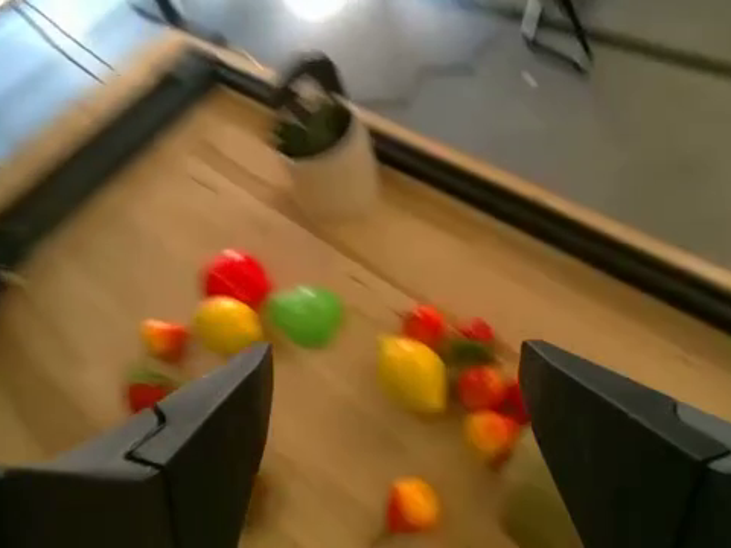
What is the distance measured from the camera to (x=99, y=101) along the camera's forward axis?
0.61 m

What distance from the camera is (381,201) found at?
0.44 metres

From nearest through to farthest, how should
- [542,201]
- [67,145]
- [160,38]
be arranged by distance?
[542,201] < [67,145] < [160,38]

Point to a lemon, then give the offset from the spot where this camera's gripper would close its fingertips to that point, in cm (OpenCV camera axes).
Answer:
(413, 373), offset (2.2, 4.5, 20.7)

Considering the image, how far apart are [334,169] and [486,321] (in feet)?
0.54

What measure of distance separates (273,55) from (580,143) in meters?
1.31

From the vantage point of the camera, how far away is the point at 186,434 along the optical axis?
64mm

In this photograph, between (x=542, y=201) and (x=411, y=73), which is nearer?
(x=542, y=201)

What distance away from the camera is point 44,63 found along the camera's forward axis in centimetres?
233.0

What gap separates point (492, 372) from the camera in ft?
1.04

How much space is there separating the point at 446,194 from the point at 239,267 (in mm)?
186

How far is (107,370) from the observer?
0.41 metres

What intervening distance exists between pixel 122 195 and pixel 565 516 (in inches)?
19.58

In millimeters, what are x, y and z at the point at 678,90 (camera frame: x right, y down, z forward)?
(956, -561, 1508)

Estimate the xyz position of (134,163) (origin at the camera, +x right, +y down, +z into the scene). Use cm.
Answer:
(-25.8, -12.3, 54.6)

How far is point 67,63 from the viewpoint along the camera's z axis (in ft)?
7.55

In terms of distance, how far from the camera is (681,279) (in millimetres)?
330

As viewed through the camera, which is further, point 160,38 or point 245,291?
point 160,38
